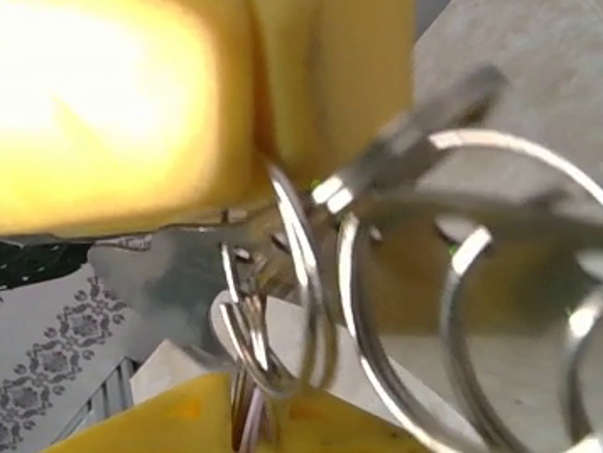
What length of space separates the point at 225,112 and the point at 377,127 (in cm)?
2.2

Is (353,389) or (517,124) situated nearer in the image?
(353,389)

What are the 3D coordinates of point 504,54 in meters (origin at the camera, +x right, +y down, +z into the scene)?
(0.187, -0.160, 0.622)

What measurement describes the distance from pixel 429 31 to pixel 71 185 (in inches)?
29.05

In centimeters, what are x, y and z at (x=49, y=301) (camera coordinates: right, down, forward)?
(-29.9, 8.9, 77.6)

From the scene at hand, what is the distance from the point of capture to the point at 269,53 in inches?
1.91

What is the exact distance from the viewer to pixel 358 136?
62mm

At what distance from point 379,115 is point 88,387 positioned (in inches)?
33.19

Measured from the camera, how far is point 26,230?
66mm

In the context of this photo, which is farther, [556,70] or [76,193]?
[556,70]

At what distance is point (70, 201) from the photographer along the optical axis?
61 mm

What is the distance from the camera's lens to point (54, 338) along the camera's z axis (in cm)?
79.5

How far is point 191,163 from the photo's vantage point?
0.169 ft

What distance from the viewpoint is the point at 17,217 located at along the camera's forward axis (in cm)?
6.5

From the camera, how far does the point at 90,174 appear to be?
0.191 feet

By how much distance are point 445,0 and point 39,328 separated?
0.63 meters

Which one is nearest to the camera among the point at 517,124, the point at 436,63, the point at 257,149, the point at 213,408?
the point at 257,149
